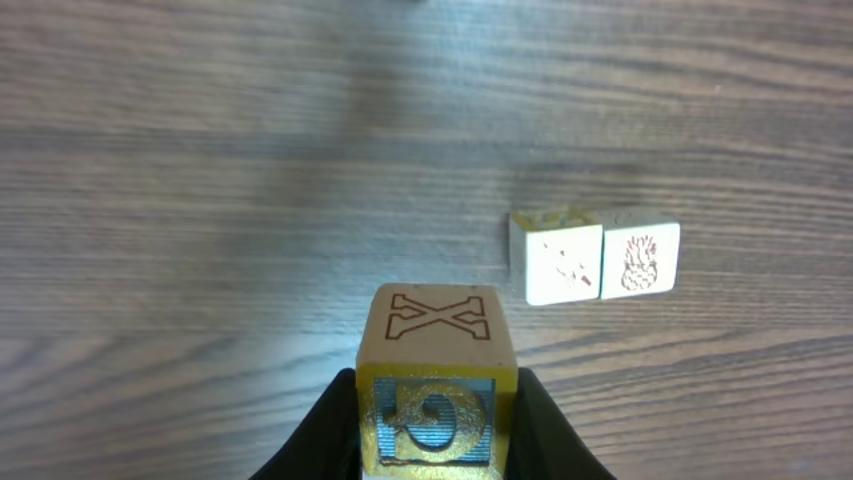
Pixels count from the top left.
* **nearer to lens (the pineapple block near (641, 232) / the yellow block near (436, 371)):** the yellow block
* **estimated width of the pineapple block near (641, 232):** 1.2 in
